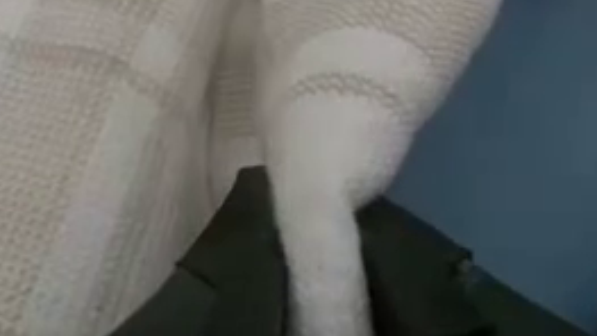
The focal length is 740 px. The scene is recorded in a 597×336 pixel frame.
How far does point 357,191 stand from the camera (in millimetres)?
95

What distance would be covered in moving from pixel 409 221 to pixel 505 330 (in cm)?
2.5

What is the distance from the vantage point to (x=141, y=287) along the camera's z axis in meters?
0.114

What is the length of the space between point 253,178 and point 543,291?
0.092 metres

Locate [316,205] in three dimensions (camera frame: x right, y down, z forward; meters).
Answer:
(0.002, 0.004, 0.092)

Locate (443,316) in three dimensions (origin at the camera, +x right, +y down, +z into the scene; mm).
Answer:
(12, 12, 66)

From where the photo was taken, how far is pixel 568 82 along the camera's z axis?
0.669 feet

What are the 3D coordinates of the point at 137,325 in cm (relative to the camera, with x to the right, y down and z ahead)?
(-1.4, 1.3, 6.3)

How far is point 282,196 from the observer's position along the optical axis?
0.300ft

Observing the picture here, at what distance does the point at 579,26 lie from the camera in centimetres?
21.8

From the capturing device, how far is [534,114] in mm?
190

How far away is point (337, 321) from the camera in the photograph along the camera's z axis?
7.7 cm

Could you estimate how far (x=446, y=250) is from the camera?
0.259 feet

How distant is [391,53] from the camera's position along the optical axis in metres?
0.111

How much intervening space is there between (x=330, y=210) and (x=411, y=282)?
0.019 metres

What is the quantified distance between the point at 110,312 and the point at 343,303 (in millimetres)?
46
